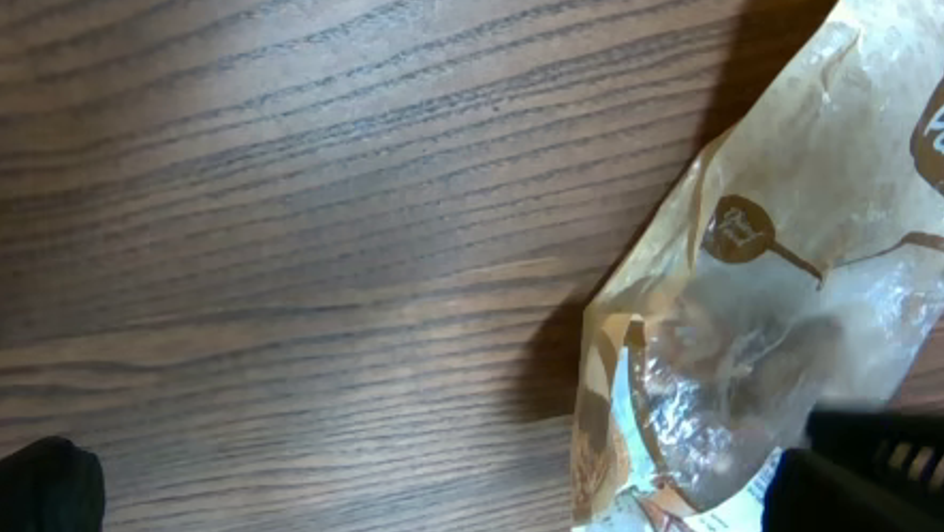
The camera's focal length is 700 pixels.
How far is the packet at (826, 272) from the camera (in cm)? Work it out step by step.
Real size ≈ 10.0 cm
Endpoints: (686, 172), (923, 341)
Size in the image = √((923 − 686)² + (341 − 172)²) = 291 px
Distance = focal length × real size ÷ size in the image = 700 × 10.0 ÷ 291 = 24.1 cm
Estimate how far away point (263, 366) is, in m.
0.207
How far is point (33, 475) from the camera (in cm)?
8.4
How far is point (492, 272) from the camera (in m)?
0.221
